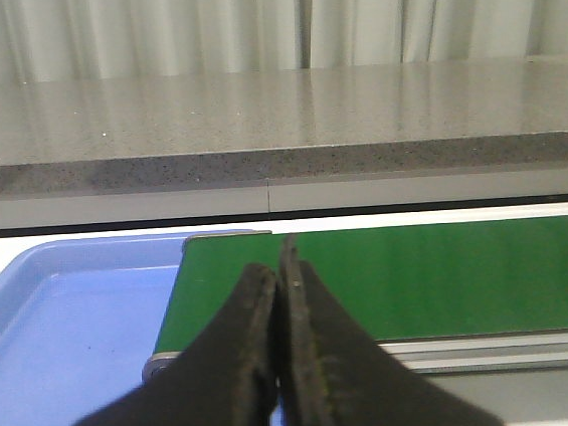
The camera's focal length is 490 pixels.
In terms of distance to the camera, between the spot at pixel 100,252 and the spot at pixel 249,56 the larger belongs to the spot at pixel 249,56.
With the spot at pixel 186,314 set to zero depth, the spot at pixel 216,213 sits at 0.289m.
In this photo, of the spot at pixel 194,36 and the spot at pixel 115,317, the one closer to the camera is the spot at pixel 115,317.
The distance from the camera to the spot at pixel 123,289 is 0.494m.
